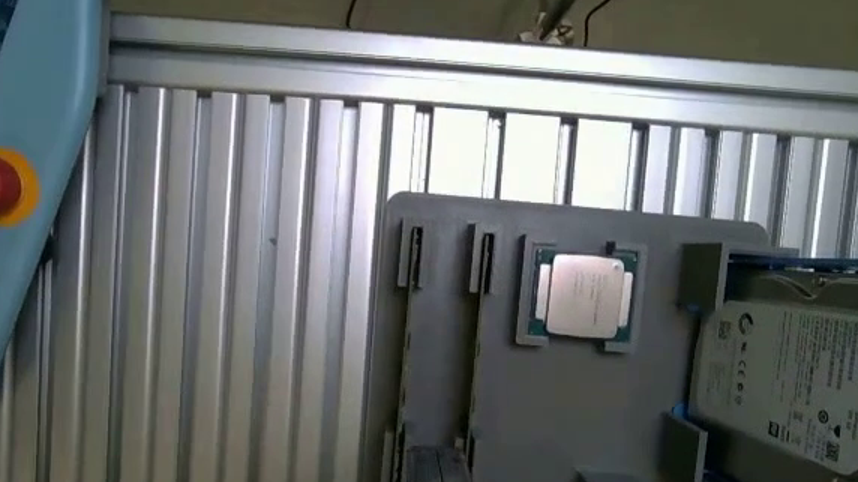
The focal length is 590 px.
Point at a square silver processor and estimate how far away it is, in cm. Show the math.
Pixel: (591, 290)
Edge pixels: (586, 336), (592, 255)
Span in the image = √((592 − 586)² + (336 − 255)²) = 81 px
Physical span ≈ 4.2 cm
Distance = focal length × physical span / span in the image = 590 × 4.2 / 81 = 30.6 cm
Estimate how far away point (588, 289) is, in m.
0.305
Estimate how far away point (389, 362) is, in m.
0.326
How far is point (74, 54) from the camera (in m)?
0.277
